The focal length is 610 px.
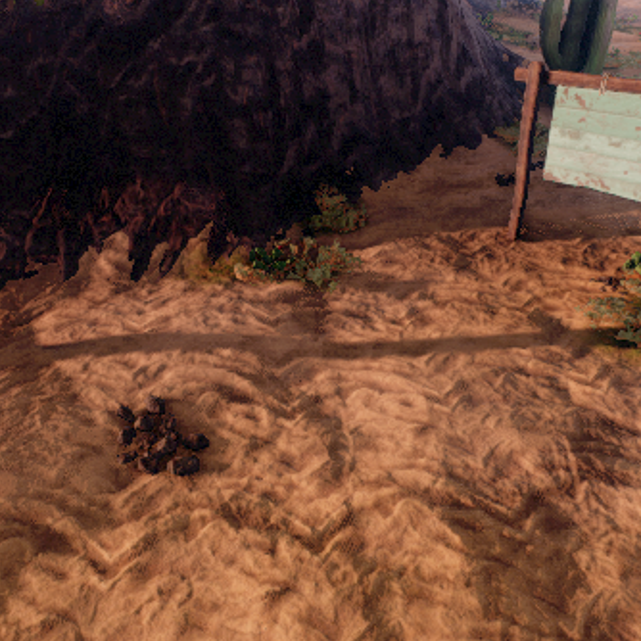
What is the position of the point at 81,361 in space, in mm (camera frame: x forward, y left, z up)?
(5830, 2353, -401)

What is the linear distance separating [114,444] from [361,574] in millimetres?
2278

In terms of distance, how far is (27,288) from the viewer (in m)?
6.97

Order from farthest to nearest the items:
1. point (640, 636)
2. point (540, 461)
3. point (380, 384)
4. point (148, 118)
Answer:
point (148, 118)
point (380, 384)
point (540, 461)
point (640, 636)

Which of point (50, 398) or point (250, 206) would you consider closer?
point (50, 398)

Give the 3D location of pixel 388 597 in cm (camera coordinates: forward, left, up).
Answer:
(390, -41, -172)

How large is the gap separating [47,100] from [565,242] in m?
7.15

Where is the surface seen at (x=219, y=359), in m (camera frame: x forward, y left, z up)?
(5.88, 0.99, -0.38)

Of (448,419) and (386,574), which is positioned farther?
(448,419)

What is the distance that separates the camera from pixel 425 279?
7.70 m

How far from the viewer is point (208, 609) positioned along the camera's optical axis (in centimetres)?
381

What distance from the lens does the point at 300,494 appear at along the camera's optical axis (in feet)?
15.2

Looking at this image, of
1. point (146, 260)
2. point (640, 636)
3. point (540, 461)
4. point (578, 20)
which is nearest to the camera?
point (640, 636)

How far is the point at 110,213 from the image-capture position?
7648mm

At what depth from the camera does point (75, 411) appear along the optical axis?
515cm

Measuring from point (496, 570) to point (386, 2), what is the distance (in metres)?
10.6

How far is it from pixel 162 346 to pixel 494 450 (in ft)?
10.6

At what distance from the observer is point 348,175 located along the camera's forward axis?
32.5 ft

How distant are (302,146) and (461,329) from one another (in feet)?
14.0

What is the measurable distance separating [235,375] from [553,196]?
656 cm

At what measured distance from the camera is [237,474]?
480cm

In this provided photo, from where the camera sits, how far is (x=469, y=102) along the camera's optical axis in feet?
42.1
